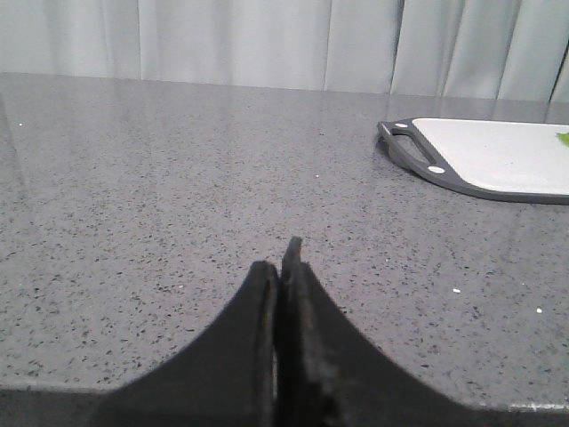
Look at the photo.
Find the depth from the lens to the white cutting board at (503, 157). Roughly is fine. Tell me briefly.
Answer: Approximately 46 cm.
